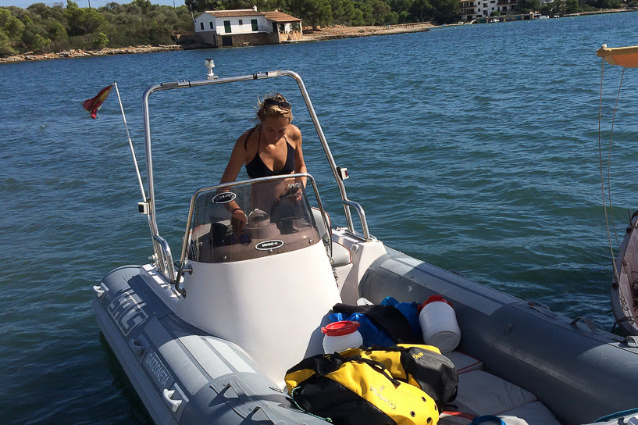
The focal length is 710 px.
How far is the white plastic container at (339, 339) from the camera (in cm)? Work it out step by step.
Opposite edges: (322, 340), (363, 340)
True span ≈ 24.9 cm
Span in the image = 363 − 322 = 41 px
Depth = focal length × true span / span in the image = 710 × 24.9 / 41 = 431.2 cm
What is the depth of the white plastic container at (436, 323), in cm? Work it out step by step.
Opposite edges: (430, 295), (446, 352)
True span ≈ 38.2 cm
Span in the image = √((446 − 430)² + (352 − 295)²) = 59 px
Depth = focal length × true span / span in the image = 710 × 38.2 / 59 = 459.7 cm
